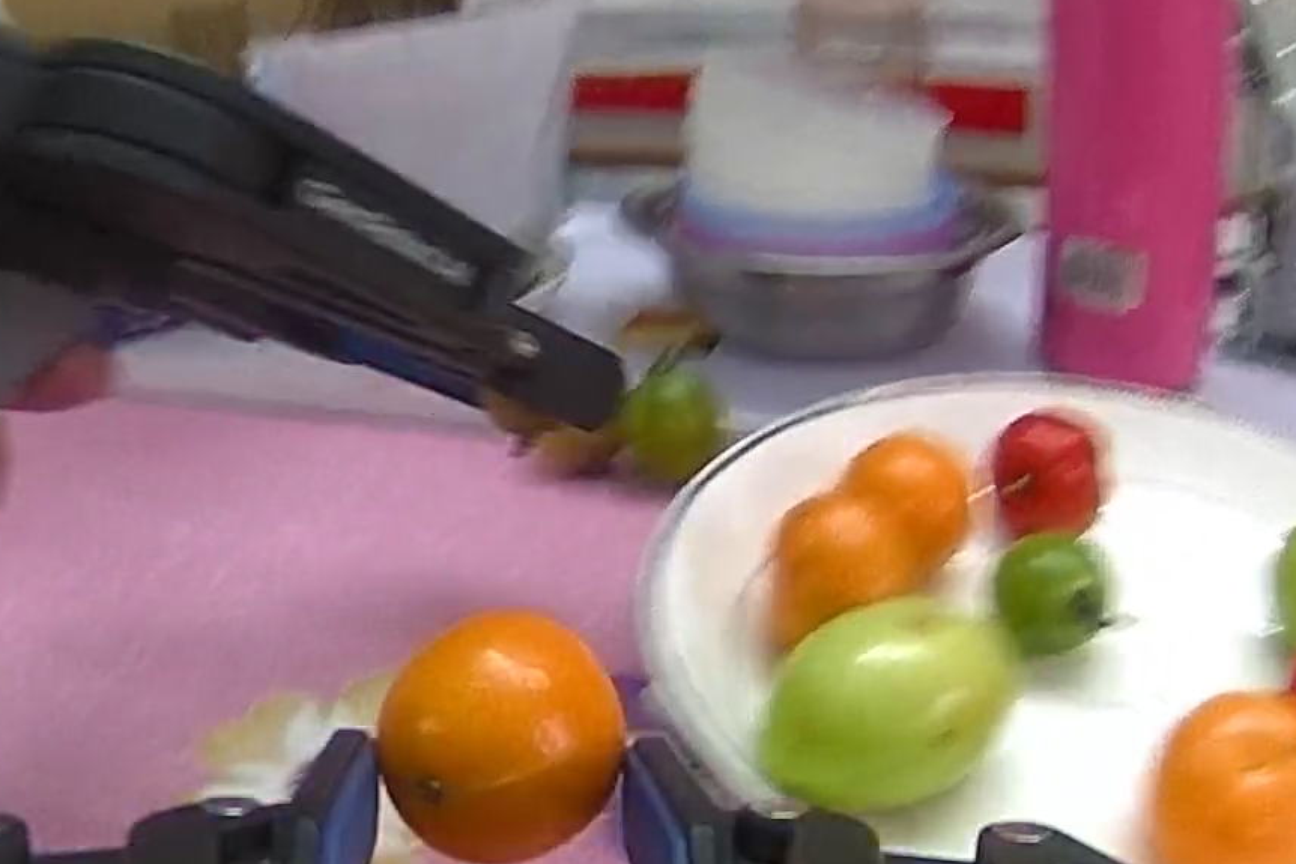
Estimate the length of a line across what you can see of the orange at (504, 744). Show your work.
Actual span ≈ 3.1 cm
Opposite edges: (439, 636), (564, 843)
Span in pixels = √((564 - 439)² + (843 - 636)²) = 242 px
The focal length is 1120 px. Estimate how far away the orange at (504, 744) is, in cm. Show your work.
Depth = focal length × actual span / span in pixels = 1120 × 3.1 / 242 = 14.3 cm
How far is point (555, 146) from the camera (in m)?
0.385
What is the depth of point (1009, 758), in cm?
20.8
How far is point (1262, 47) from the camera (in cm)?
32.6
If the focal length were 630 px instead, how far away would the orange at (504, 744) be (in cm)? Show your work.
Depth = focal length × actual span / span in pixels = 630 × 3.1 / 242 = 8.1 cm
